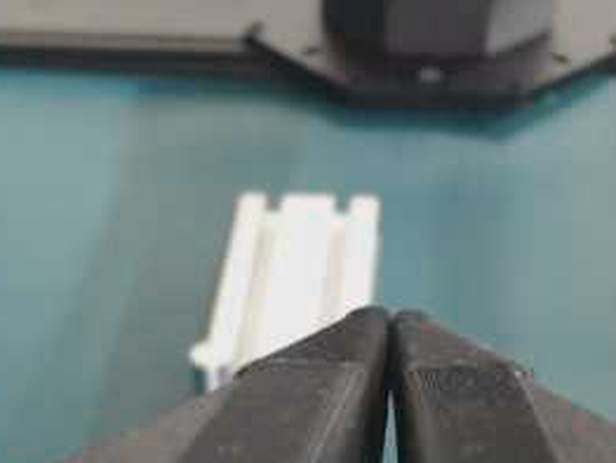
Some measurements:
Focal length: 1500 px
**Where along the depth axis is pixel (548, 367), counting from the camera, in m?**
Approx. 0.615 m

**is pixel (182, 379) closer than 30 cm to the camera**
No

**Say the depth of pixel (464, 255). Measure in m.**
Approx. 0.693 m

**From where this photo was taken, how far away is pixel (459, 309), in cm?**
Approx. 65.2 cm

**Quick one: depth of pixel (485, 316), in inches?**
Approx. 25.5 in

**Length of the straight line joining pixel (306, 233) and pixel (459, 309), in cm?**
Approx. 7.5 cm

